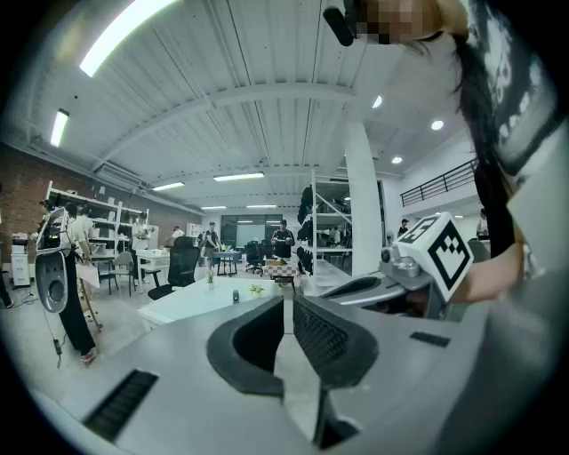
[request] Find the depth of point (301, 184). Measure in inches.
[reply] It's 164.5 inches away.
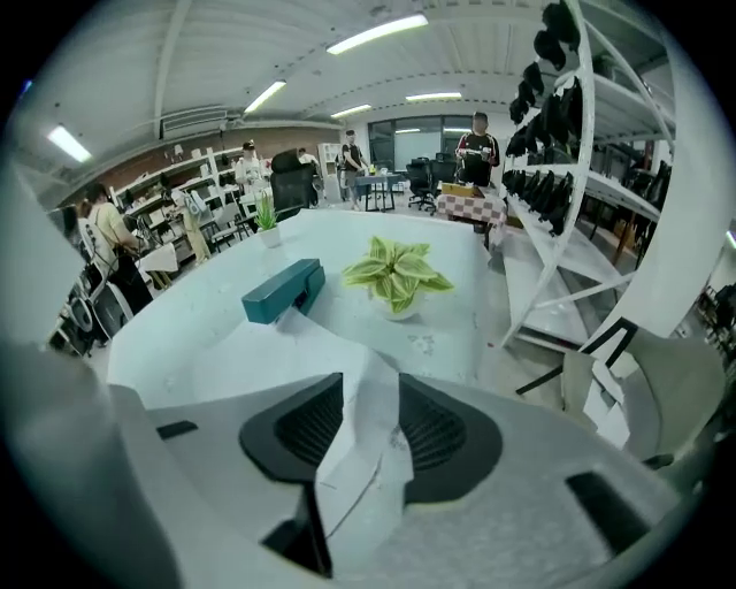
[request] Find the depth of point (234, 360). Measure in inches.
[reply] It's 6.2 inches away.
